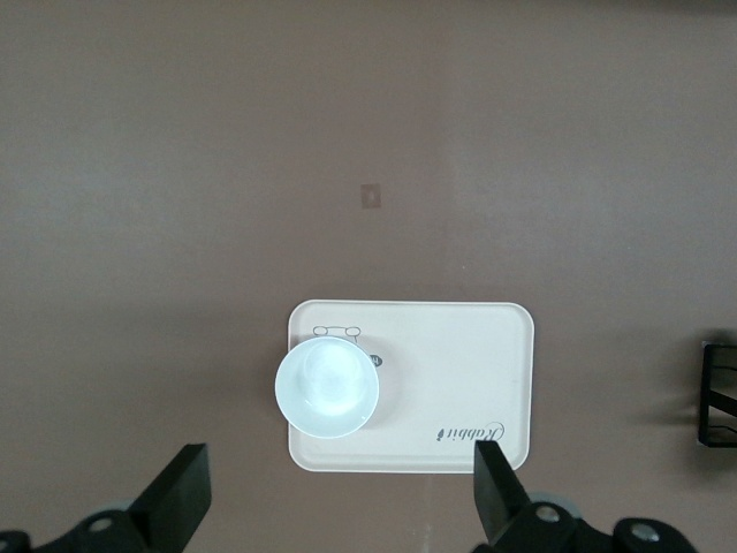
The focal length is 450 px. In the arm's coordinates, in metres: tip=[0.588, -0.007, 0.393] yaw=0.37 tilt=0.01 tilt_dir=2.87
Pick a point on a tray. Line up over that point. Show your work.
Tray: pixel (454, 362)
Where the gripper would land: (368, 306)
Error right in the picture ≈ 0.106 m
Error up in the picture ≈ -0.074 m
Picture right, in the arm's axes = (cos(yaw), sin(yaw)) = (cos(0.37), sin(0.37)) = (0.932, 0.362)
Picture up, in the arm's axes = (-sin(yaw), cos(yaw)) = (-0.362, 0.932)
Move = error right × picture right + error up × picture up = 0.106 × (0.932, 0.362) + (-0.074) × (-0.362, 0.932) = (0.126, -0.031) m
Goal = tip + move = (0.588, -0.007) + (0.126, -0.031) = (0.714, -0.038) m
Distance to move = √(0.126² + (-0.031)²) = 0.130 m
Lined up before moving (within 0.02 m)? 0.130 ≥ 0.02, so no
